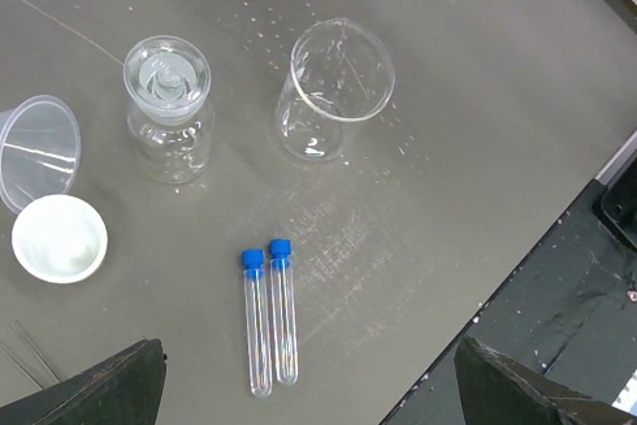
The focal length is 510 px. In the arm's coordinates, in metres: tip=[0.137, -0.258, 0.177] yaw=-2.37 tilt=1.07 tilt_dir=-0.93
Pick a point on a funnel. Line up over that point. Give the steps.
Funnel: pixel (27, 146)
Where the gripper would land: (247, 366)
Offset right in the picture ≈ -0.124 m
Offset up in the picture ≈ 0.114 m
Picture right, in the arm's axes = (cos(yaw), sin(yaw)) = (cos(-2.37), sin(-2.37)) = (-0.717, -0.697)
Picture up, in the arm's axes = (-sin(yaw), cos(yaw)) = (0.697, -0.717)
Move = offset right × picture right + offset up × picture up = -0.124 × (-0.717, -0.697) + 0.114 × (0.697, -0.717) = (0.168, 0.005) m
Goal = tip + move = (0.137, -0.258) + (0.168, 0.005) = (0.305, -0.253) m
Length of the move = √(0.168² + 0.005²) = 0.168 m
Already lined up (within 0.02 m)? 0.168 ≥ 0.02, so no
